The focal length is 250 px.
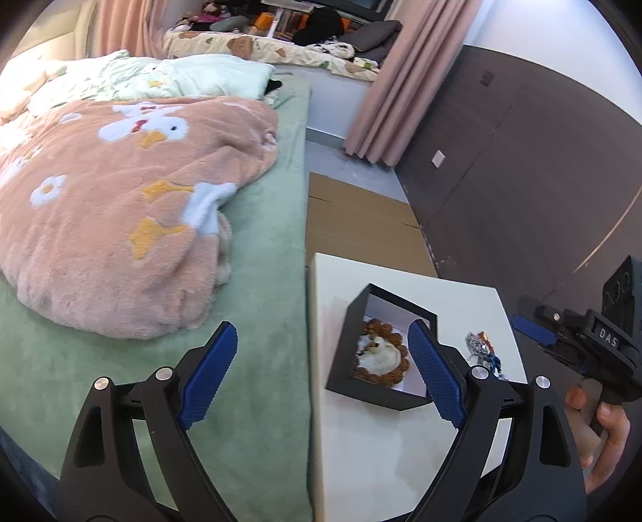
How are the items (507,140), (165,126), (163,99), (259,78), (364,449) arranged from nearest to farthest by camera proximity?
(364,449), (165,126), (163,99), (259,78), (507,140)

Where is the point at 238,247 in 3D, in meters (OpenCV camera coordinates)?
(-0.114, -0.014, 0.326)

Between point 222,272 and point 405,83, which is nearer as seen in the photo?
point 222,272

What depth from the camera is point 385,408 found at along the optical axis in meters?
0.245

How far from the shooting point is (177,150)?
29.1 cm

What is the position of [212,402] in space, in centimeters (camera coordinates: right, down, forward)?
(-10.6, 14.2, 19.5)

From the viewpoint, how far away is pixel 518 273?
709 millimetres

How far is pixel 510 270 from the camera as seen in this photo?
75.4cm

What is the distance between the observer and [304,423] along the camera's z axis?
214 mm

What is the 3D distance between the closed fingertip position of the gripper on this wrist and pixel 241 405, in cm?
15.4

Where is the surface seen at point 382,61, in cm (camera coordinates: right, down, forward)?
(42.9, -136.4, 127.8)

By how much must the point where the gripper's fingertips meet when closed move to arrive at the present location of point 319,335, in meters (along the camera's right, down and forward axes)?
(-0.001, 0.058, 0.153)

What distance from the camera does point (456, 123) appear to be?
1.148m

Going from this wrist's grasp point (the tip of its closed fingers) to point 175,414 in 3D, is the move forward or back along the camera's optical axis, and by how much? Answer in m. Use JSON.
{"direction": "back", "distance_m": 0.077}

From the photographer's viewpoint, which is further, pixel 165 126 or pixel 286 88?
pixel 286 88

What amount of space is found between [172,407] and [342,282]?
0.301 meters

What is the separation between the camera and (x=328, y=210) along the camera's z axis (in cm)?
120.5

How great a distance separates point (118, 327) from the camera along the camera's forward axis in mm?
171

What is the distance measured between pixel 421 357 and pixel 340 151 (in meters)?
1.818

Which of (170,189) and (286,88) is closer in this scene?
(170,189)

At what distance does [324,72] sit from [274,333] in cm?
164.7

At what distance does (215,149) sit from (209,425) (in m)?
0.388

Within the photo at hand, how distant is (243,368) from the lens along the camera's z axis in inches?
9.00

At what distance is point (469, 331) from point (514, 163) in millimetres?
877

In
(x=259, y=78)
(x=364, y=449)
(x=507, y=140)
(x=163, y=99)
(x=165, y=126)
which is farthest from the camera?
(x=507, y=140)

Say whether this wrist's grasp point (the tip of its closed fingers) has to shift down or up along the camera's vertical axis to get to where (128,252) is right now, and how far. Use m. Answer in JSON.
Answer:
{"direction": "up", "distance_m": 0.040}

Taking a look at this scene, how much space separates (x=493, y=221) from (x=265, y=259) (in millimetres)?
999
